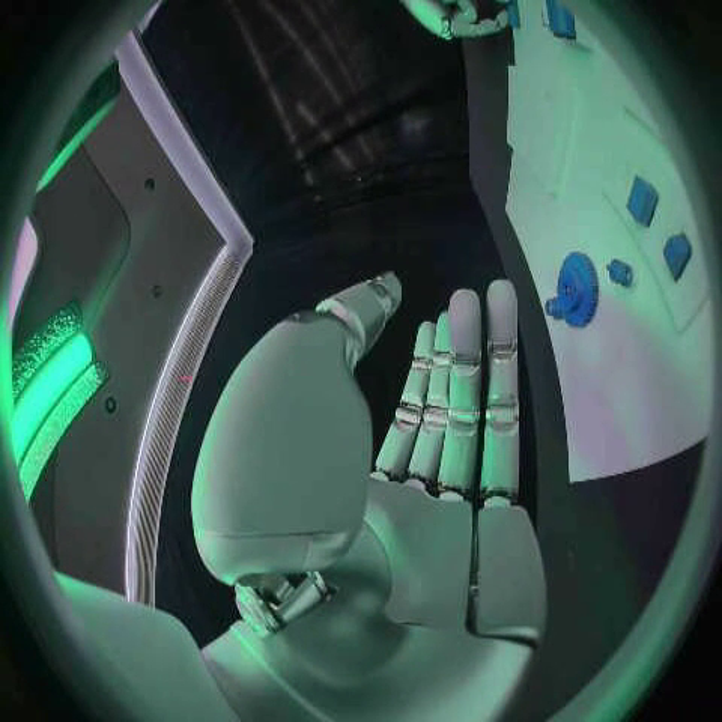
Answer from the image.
* **estimated depth of pixel 191,315:** 1.3 m
* **real distance pixel 191,315 to pixel 211,221:** 0.7 m
* **pixel 214,248 camera depth:** 1.4 m
